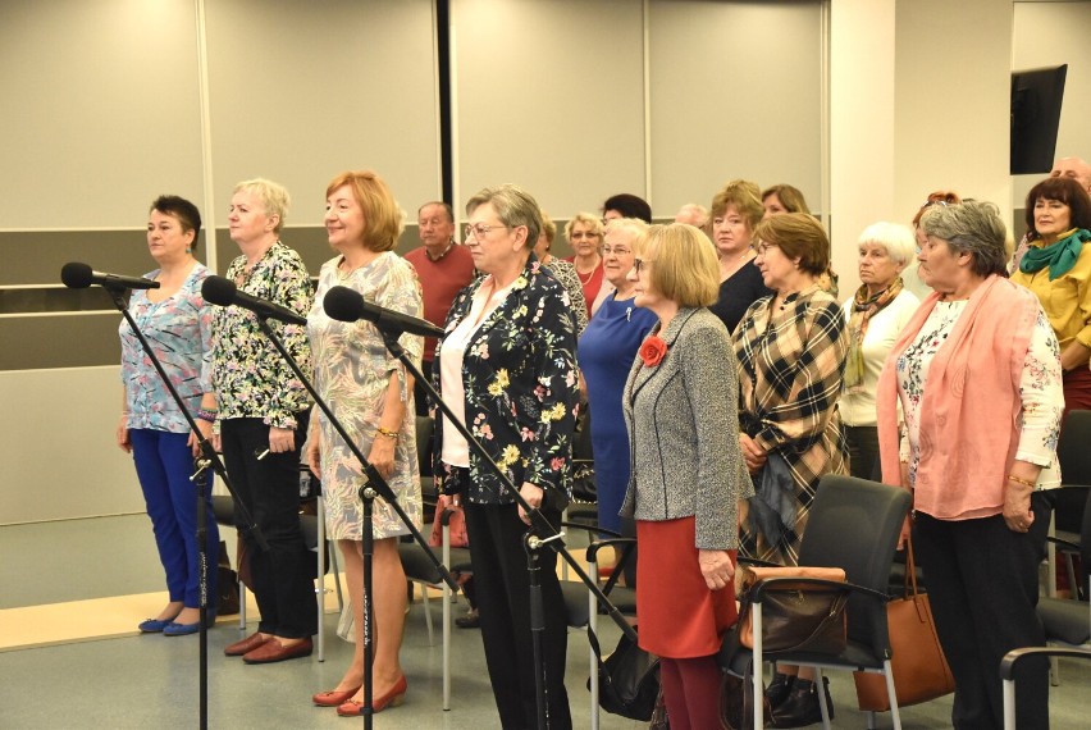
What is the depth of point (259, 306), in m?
3.238
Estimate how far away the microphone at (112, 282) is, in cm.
368.4
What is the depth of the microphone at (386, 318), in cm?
285.2
